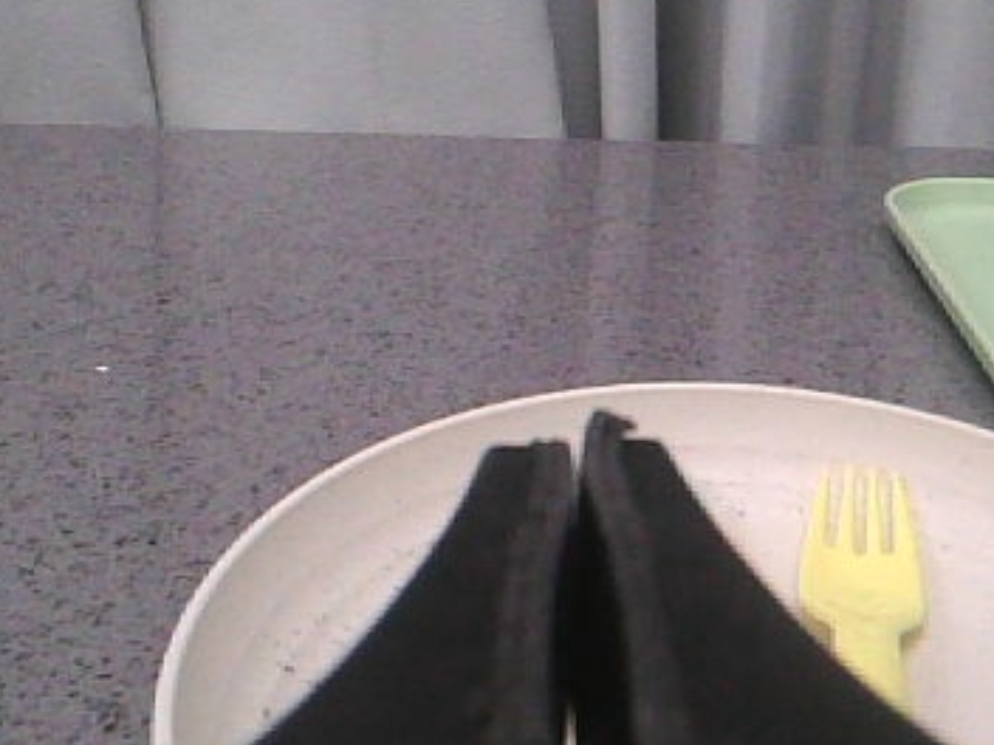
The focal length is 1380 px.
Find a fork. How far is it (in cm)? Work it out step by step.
Location: (862, 591)
Opposite edges: (800, 588), (921, 588)
Apparent size = 921 − 800 = 121 px
Actual size ≈ 2.5 cm
Distance = focal length × actual size / apparent size = 1380 × 2.5 / 121 = 28.5 cm
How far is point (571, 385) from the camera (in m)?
0.40
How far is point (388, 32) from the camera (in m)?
0.65
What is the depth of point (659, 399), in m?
0.33
